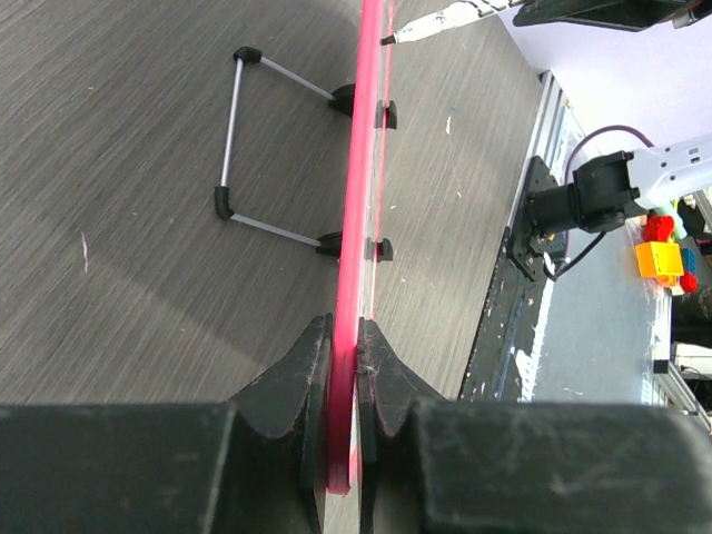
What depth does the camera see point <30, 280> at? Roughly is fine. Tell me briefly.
0.27 m.

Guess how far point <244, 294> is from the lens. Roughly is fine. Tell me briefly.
Maybe 0.37 m.

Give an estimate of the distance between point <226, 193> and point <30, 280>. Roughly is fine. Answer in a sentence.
It's about 0.14 m.

